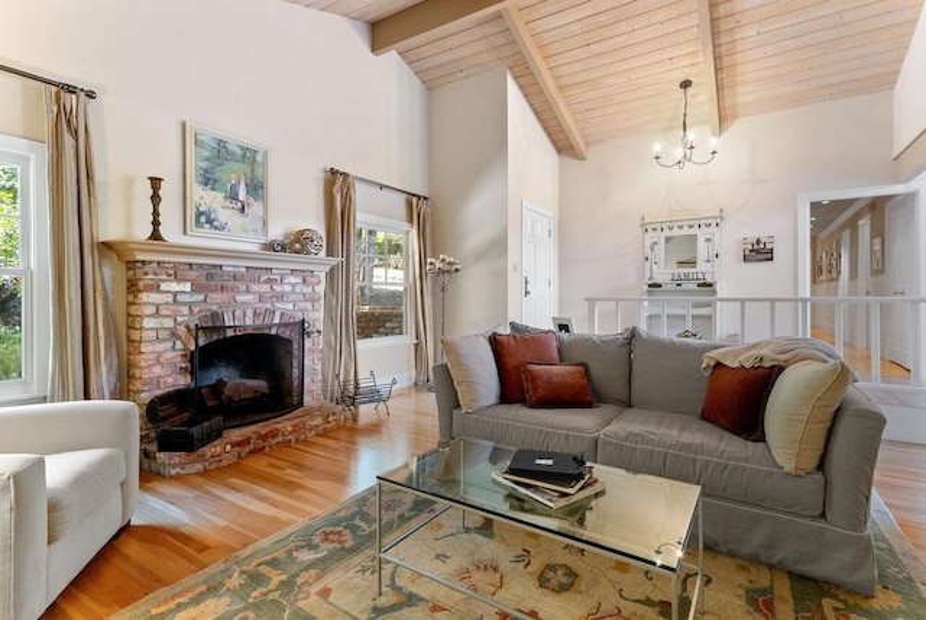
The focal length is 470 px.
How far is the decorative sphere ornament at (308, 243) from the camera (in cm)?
409.4
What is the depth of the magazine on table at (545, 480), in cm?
162.4
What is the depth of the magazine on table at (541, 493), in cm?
160.1
